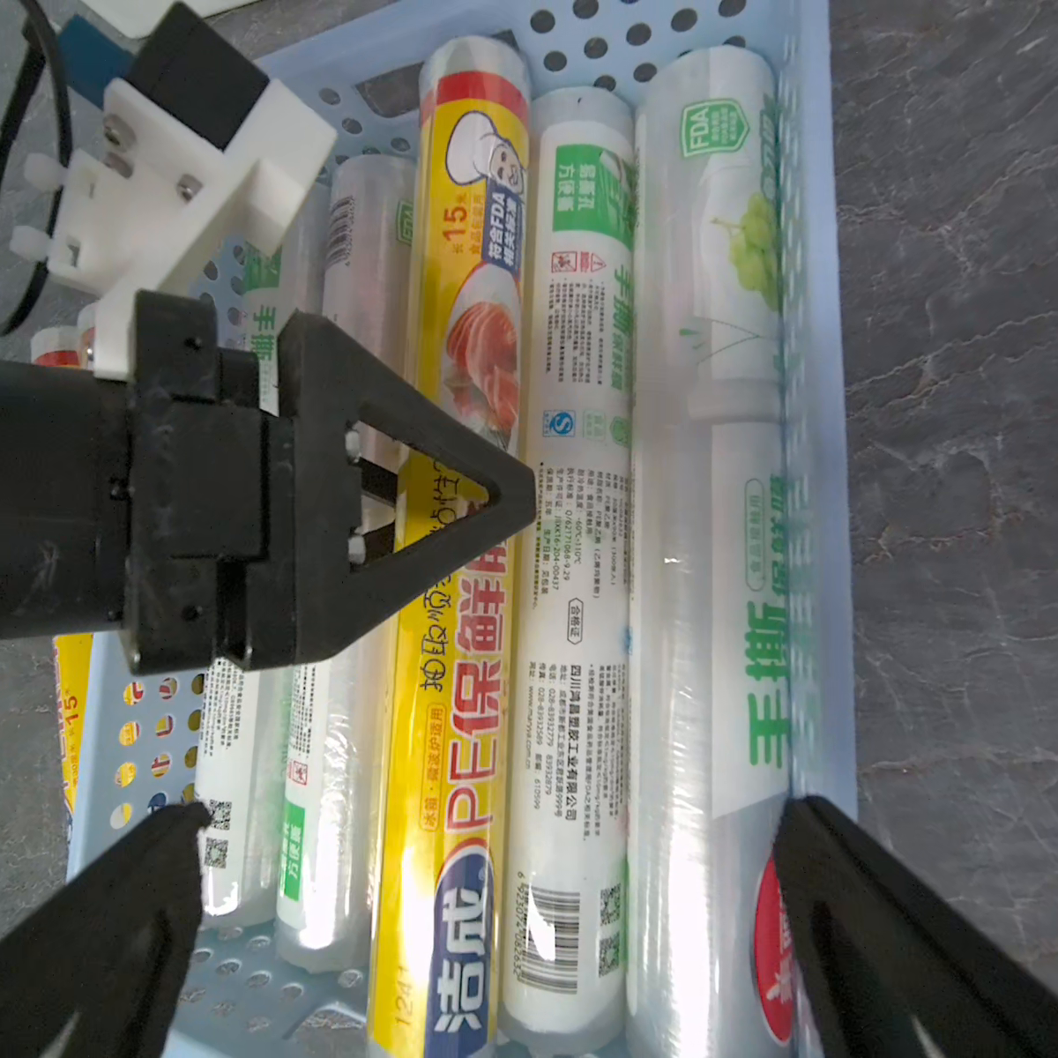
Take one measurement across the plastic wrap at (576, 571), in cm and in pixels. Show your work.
True size ≈ 3.7 cm
Endpoints: (521, 570), (630, 572)
Apparent size = √((630 − 521)² + (572 − 570)²) = 109 px
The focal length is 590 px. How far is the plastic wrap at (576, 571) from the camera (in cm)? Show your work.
Distance = focal length × true size ÷ apparent size = 590 × 3.7 ÷ 109 = 20.0 cm
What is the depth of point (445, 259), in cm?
19.5
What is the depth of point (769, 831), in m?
0.170
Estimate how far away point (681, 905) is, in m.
0.175
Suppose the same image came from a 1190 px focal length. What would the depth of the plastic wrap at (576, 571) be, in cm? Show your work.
Distance = focal length × true size ÷ apparent size = 1190 × 3.7 ÷ 109 = 40.4 cm
